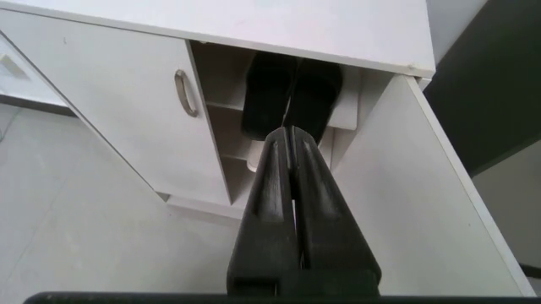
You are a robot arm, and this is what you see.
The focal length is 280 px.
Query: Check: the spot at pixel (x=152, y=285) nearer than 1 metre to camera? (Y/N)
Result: Y
